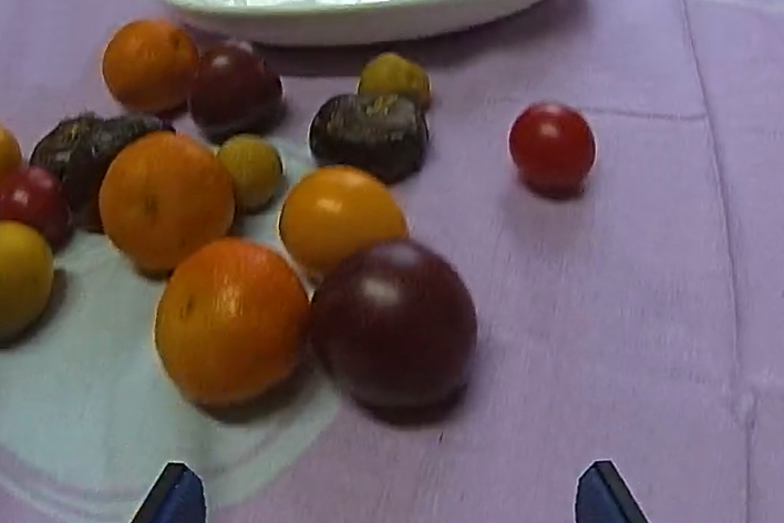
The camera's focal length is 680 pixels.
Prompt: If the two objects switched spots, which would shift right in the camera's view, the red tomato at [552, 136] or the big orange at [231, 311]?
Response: The big orange

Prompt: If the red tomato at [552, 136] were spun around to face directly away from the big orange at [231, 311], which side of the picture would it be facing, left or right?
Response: Right

